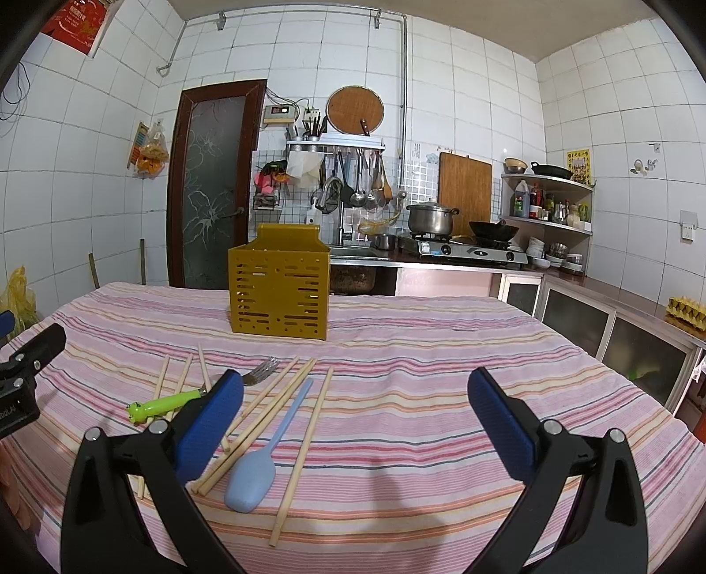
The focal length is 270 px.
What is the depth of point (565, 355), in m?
0.32
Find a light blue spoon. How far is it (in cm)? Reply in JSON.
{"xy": [260, 463], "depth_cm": 15.9}
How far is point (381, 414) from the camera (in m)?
0.24
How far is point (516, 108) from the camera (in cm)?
156.2
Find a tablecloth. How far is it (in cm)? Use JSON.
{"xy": [418, 397], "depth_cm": 26.6}
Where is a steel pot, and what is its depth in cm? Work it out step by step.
Pixel: (431, 218)
Edge pixels: (408, 217), (453, 221)
Apparent size = sqrt((453 - 408)^2 + (221 - 217)^2) = 45 px
Real size ≈ 23.7 cm
Distance = focal length * real size / apparent size = 270 * 23.7 / 45 = 142.2 cm
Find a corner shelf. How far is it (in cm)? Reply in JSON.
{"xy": [547, 207], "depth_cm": 155.4}
